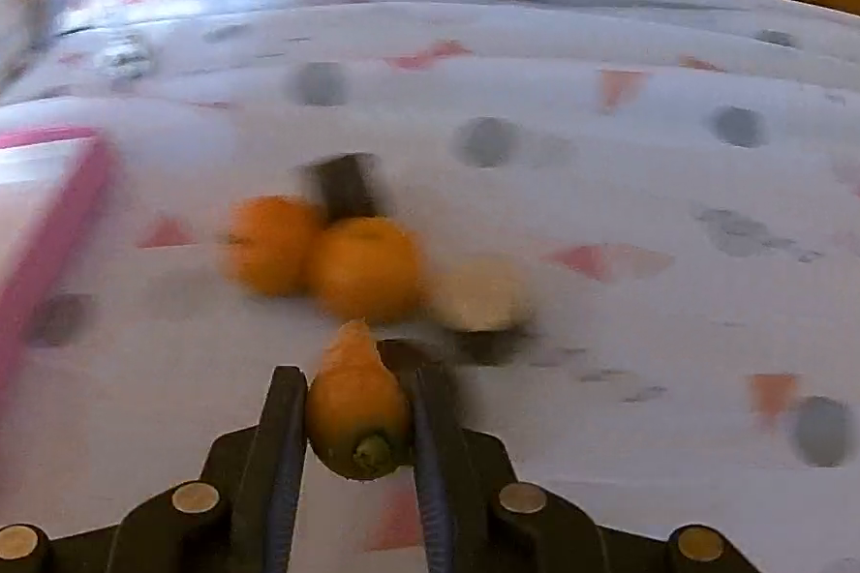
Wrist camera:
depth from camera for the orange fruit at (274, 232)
0.22 meters, roughly.
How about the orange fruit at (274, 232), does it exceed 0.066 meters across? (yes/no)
no
